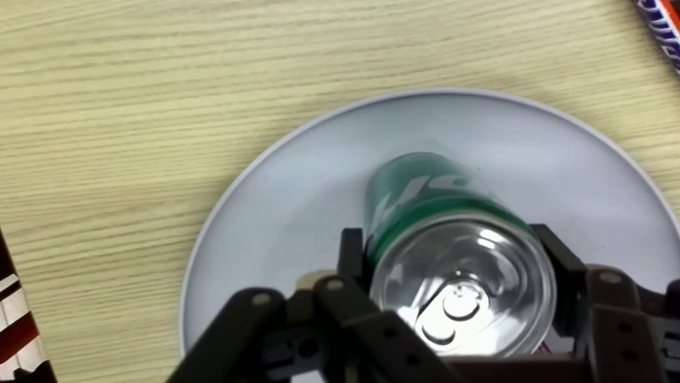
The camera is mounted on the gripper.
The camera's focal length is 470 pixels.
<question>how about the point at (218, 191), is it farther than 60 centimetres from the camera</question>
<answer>no</answer>
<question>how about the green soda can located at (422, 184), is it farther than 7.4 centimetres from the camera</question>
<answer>yes</answer>
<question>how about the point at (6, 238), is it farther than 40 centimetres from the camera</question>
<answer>no</answer>
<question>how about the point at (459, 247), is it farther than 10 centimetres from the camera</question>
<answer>yes</answer>
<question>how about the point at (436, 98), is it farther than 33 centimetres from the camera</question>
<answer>no</answer>
